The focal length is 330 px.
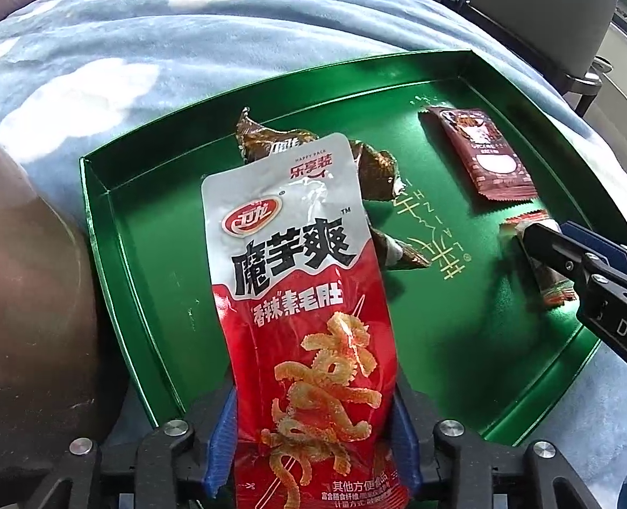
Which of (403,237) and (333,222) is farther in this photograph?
(403,237)

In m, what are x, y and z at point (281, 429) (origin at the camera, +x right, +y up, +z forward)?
(-0.010, -0.053, 0.090)

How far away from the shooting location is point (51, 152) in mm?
166

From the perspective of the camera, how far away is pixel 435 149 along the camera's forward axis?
0.197 m

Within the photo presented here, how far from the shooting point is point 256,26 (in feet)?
0.786

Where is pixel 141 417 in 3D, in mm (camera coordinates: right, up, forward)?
(-76, -70, 117)

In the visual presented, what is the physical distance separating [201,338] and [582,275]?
16.8 centimetres

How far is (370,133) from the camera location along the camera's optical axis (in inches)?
7.78

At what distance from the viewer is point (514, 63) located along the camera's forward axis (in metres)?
0.294

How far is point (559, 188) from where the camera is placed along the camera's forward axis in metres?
0.198

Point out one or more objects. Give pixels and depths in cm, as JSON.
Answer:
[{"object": "green tray", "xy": [137, 251], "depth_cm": 15.1}, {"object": "red-and-silver snack pouch", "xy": [304, 337], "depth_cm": 9.7}, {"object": "crumpled brown wrapper", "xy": [280, 146], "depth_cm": 13.6}]

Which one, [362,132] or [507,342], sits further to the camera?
[362,132]

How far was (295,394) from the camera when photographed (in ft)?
0.301

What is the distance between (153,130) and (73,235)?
0.072m

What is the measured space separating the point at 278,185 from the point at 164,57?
0.200 meters

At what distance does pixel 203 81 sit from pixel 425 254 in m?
0.187

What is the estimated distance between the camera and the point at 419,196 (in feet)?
0.586
